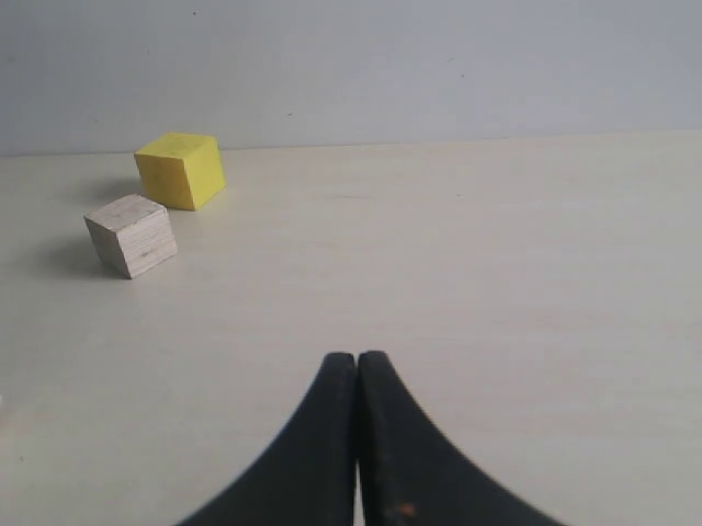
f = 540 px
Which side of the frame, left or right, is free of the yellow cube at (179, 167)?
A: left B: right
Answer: B
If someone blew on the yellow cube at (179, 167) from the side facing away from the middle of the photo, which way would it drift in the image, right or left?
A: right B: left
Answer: A
